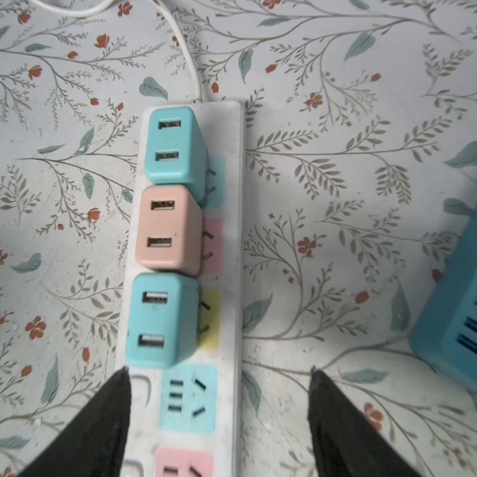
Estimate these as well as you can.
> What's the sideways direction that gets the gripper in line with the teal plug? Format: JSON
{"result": "left"}
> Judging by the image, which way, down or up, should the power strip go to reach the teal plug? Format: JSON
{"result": "down"}
